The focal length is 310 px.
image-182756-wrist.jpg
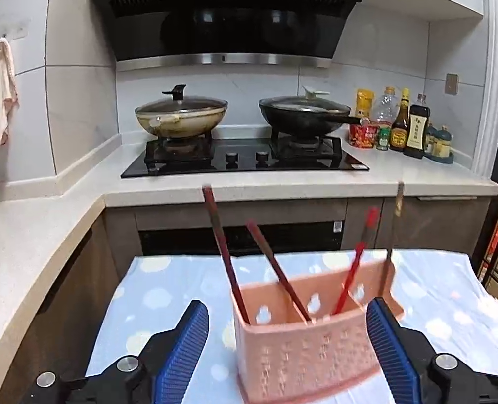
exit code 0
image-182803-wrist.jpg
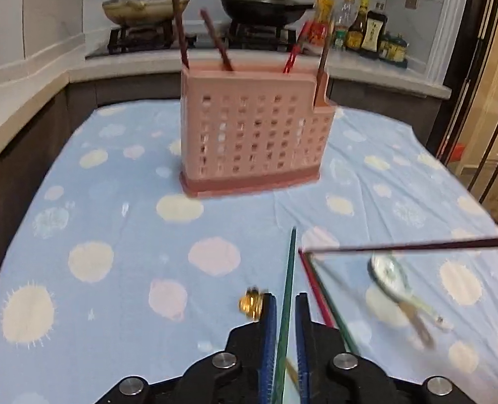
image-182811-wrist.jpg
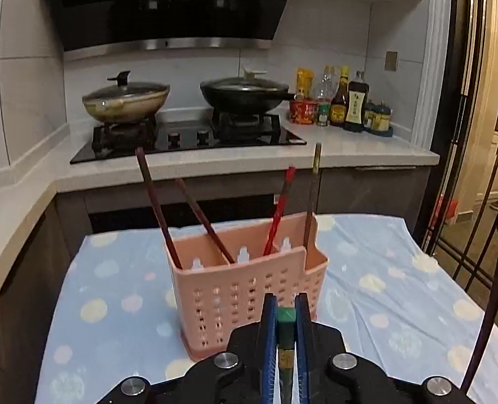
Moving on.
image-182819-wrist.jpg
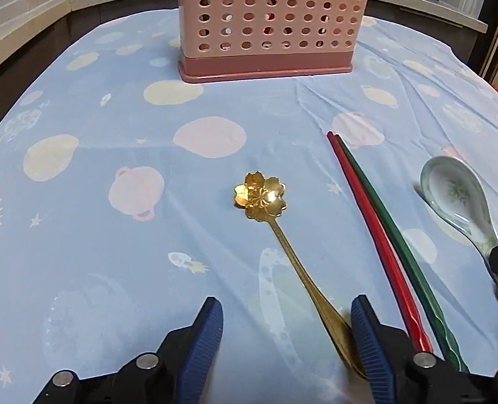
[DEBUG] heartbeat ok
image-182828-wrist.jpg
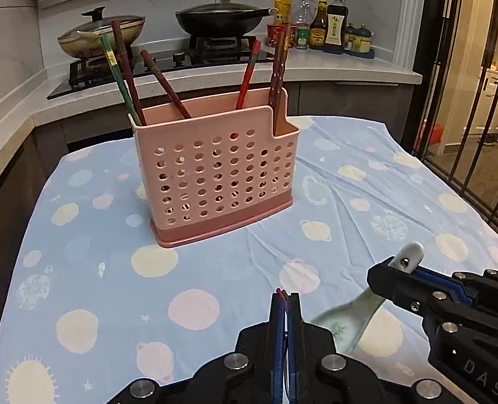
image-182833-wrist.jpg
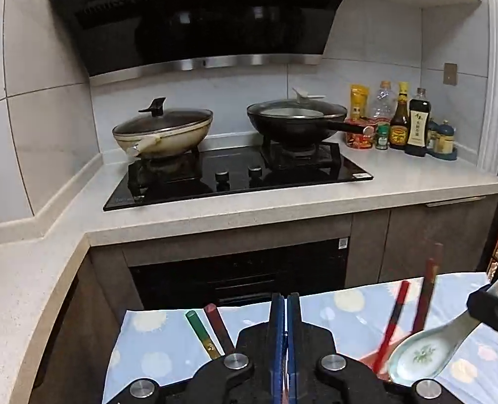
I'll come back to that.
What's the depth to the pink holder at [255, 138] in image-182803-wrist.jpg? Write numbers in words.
thirty-three centimetres

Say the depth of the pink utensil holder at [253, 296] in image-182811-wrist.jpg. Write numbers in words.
thirty-one centimetres

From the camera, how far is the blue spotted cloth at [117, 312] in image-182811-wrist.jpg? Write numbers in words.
forty centimetres

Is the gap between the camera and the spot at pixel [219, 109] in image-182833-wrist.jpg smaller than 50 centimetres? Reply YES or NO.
NO

